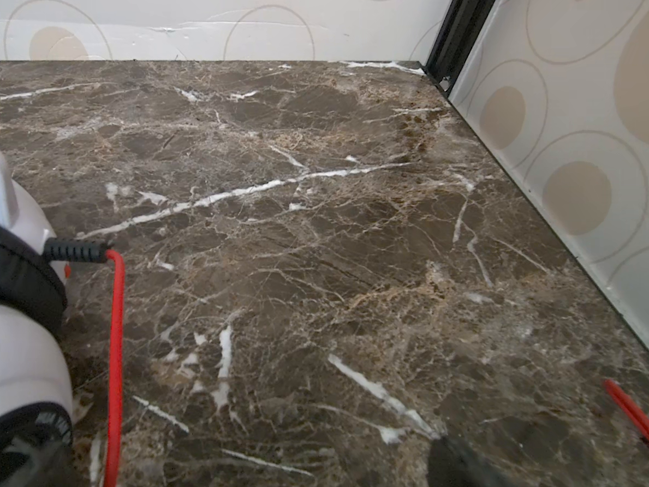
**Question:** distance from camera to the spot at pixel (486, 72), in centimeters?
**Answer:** roughly 43.7 centimeters

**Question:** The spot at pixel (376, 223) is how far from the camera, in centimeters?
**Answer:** roughly 25.8 centimeters

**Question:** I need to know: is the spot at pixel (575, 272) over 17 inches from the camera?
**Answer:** nope

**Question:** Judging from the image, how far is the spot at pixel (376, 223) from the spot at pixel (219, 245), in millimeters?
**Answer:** roughly 106 millimeters

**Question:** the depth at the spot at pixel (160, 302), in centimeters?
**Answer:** roughly 18.6 centimeters

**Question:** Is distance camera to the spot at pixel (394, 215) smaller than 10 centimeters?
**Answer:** nope

